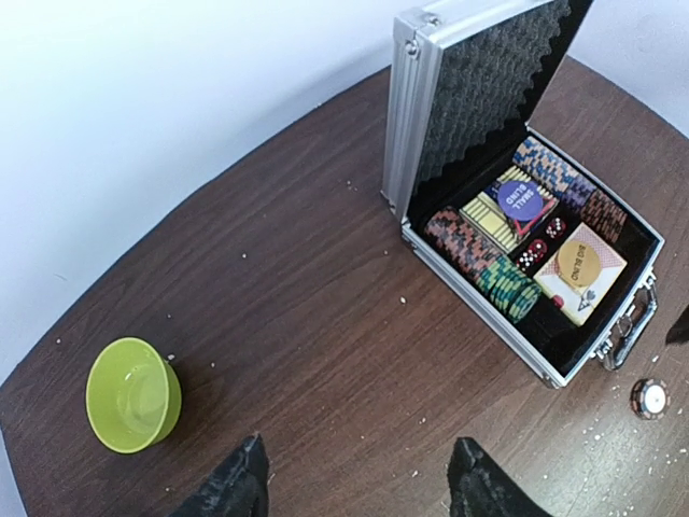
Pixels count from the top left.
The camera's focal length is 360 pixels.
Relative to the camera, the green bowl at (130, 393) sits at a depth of 32.3 cm.
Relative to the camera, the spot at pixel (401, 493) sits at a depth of 26.7 cm.
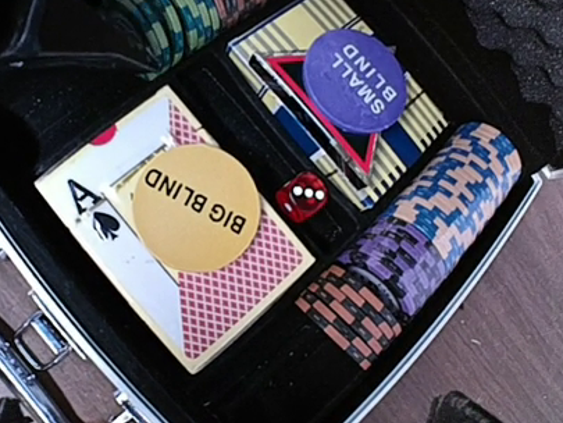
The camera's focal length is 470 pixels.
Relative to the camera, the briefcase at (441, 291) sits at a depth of 19.1 cm.
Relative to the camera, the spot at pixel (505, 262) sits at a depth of 24.5 cm.
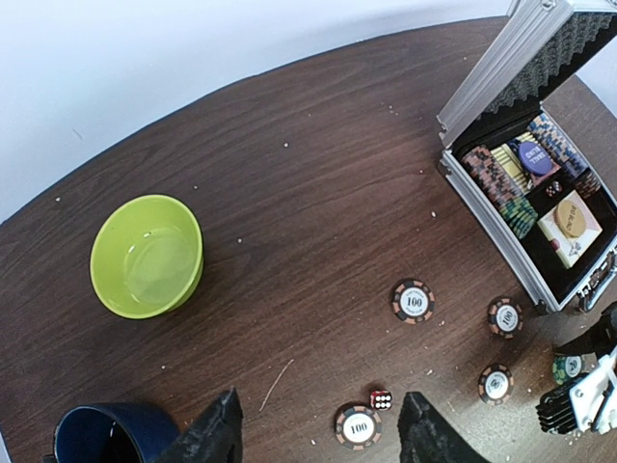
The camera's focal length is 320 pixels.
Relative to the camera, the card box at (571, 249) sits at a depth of 28.6 cm.
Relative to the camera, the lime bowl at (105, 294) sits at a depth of 24.3 cm.
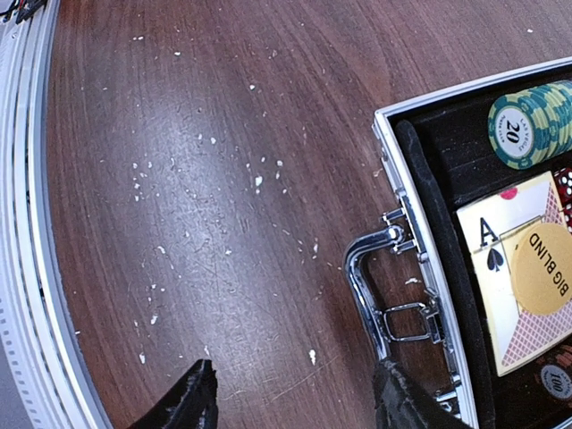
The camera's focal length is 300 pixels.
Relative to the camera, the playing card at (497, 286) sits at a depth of 11.9 cm.
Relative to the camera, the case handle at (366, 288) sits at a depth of 14.9 cm.
